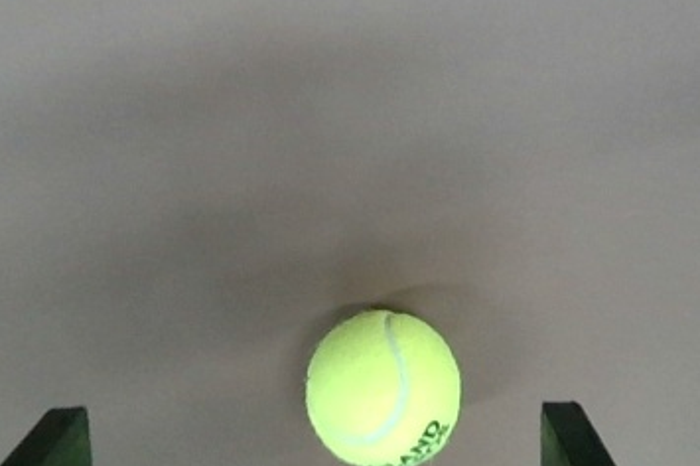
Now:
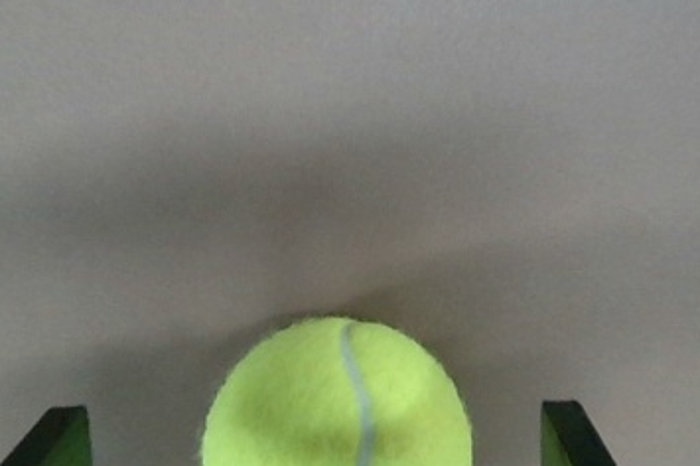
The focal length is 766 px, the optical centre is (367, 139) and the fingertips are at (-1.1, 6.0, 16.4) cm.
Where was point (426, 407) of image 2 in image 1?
[440, 386]
